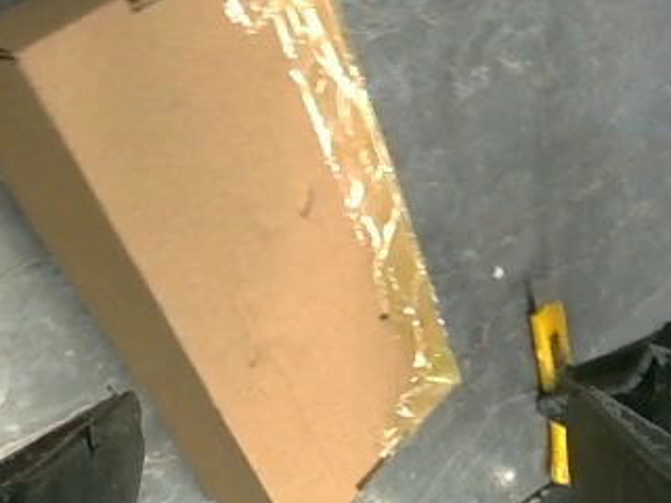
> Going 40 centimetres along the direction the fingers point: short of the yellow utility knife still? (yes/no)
No
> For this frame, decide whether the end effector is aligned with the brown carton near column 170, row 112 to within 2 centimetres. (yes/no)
No
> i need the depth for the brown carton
Close to 20.3 centimetres.
